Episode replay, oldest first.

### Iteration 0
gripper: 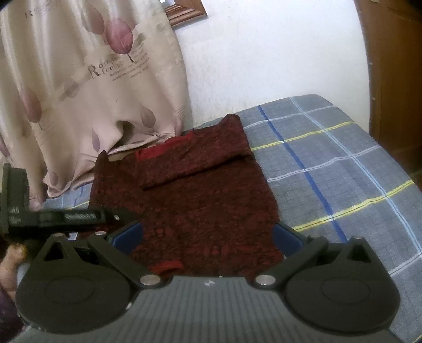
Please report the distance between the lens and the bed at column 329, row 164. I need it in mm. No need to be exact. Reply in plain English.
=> The depth is 294 millimeters.
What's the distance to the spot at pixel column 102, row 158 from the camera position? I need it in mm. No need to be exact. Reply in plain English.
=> The camera is 368 millimeters from the spot at pixel column 102, row 158.
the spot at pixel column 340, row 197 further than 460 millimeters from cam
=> no
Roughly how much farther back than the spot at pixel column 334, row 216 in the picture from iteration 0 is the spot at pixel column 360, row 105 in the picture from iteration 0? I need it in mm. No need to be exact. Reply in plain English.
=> by 287 millimeters

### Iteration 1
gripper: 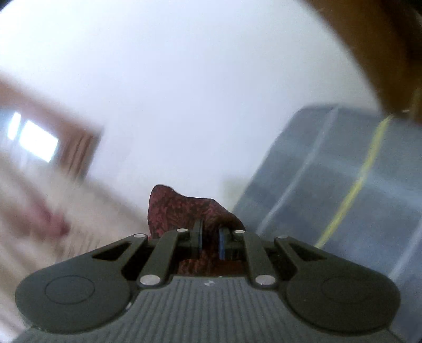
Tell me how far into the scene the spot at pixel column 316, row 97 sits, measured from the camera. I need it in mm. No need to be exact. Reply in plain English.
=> Around 399 millimeters.
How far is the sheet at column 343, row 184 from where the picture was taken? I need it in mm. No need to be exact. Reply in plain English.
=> Around 232 millimeters.
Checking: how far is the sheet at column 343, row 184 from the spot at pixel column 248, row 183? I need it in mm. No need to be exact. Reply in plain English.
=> Looks like 209 millimeters.

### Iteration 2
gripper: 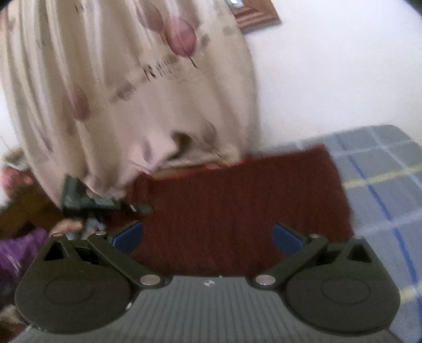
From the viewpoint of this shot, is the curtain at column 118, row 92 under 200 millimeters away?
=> no
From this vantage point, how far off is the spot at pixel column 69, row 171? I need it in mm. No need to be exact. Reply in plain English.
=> The depth is 687 millimeters.
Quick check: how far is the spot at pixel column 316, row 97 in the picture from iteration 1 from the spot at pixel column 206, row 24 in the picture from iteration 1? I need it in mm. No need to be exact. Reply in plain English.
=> I'd say 304 millimeters.

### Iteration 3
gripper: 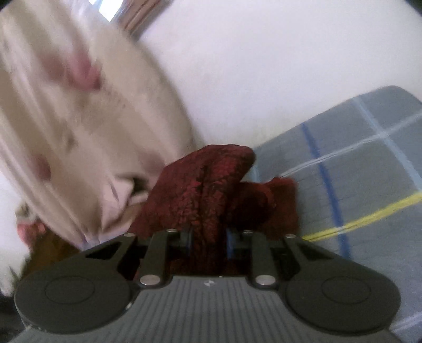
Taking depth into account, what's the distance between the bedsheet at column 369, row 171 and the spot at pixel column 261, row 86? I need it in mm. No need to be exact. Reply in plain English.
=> I'd say 215 millimeters.
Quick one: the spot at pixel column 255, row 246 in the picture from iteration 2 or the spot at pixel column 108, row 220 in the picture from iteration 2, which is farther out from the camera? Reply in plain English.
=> Farther: the spot at pixel column 108, row 220 in the picture from iteration 2
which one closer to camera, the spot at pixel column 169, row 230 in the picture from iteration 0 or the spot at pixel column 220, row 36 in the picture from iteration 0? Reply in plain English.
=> The closer one is the spot at pixel column 169, row 230 in the picture from iteration 0.
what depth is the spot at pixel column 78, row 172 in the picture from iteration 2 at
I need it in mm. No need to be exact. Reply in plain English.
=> Close to 726 millimeters.
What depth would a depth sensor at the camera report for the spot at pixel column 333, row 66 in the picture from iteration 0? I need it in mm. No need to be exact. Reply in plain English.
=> 449 millimeters, roughly.
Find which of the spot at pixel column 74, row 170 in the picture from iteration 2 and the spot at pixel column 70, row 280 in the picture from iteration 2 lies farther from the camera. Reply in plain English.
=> The spot at pixel column 74, row 170 in the picture from iteration 2, by depth.
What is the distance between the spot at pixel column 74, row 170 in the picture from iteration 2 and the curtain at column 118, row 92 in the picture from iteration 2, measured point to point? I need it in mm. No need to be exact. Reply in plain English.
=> approx 399 millimeters
